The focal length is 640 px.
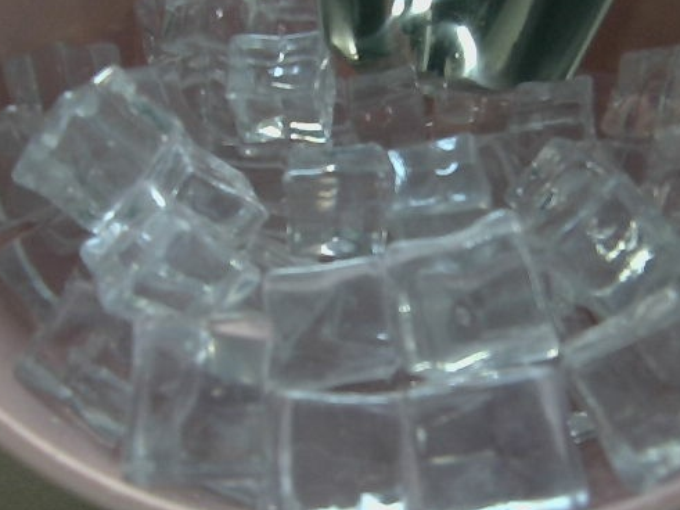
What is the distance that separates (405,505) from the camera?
0.10 m

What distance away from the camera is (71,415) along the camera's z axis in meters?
0.11

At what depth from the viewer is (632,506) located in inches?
3.26

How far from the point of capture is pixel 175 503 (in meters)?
0.09

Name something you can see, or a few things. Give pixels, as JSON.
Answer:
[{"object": "ice cubes", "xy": [369, 295]}]

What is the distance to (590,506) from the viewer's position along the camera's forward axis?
88mm

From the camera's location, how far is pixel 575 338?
0.13 metres

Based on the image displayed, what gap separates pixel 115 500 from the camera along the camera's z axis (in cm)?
8.5
